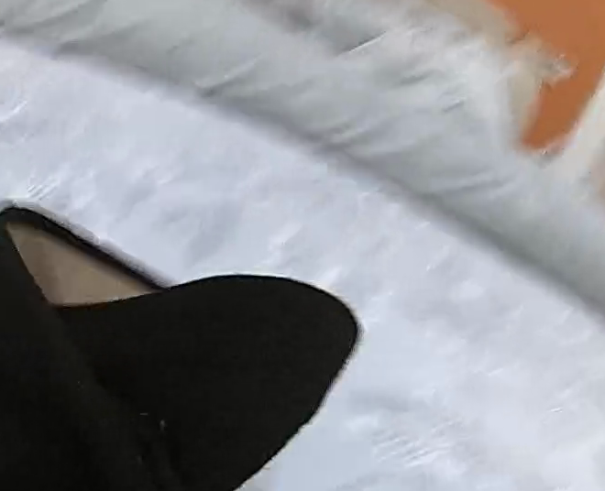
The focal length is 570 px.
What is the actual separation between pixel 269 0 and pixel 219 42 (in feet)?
1.564

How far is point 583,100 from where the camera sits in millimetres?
2198

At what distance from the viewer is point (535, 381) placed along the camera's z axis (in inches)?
24.97

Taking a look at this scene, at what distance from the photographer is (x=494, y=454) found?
0.463 metres

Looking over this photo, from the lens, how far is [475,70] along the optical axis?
5.189ft

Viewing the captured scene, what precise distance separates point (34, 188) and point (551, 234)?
881 mm

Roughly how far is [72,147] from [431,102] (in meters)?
1.006

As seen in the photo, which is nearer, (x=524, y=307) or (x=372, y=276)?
(x=372, y=276)

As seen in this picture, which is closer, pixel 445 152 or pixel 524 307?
pixel 524 307

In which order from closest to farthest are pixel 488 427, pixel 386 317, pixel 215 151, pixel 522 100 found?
pixel 488 427
pixel 386 317
pixel 215 151
pixel 522 100

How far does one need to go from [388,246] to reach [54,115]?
432 mm

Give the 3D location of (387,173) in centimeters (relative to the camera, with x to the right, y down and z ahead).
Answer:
(14.4, -12.2, 93.9)

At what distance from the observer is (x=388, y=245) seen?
72.3 cm

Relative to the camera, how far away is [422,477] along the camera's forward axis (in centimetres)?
38.8

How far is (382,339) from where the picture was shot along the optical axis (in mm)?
520

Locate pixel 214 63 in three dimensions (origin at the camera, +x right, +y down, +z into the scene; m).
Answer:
(-0.128, -0.296, 0.873)

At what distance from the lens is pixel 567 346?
80.6cm
